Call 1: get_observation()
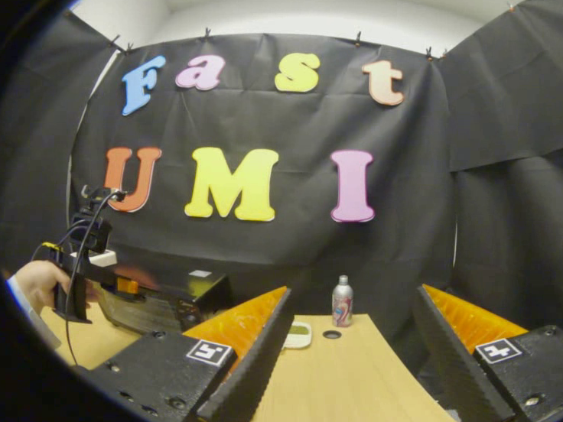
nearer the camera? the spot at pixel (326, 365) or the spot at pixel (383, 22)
the spot at pixel (326, 365)

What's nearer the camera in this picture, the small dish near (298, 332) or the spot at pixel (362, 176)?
the small dish near (298, 332)

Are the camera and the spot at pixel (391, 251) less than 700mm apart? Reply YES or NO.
NO

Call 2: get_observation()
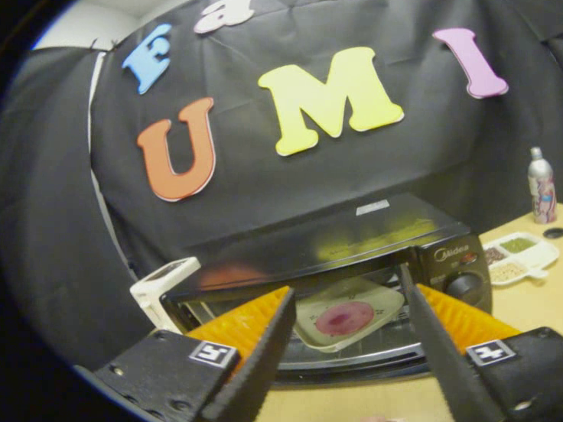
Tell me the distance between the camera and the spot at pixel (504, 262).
approximately 301mm

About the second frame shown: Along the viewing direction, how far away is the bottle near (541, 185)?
approximately 304mm

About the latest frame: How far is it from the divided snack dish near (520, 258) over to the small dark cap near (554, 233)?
approximately 155mm

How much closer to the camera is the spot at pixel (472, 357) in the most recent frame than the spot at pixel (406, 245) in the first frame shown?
836mm

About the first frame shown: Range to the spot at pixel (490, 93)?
approximately 557mm

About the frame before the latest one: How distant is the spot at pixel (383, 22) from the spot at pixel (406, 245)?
approximately 1827mm

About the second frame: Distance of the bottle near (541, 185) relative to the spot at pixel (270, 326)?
approximately 608mm

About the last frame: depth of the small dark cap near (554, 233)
approximately 274mm

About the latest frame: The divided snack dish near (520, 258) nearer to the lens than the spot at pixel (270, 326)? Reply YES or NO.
NO

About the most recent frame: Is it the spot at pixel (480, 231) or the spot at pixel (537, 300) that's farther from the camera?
the spot at pixel (480, 231)

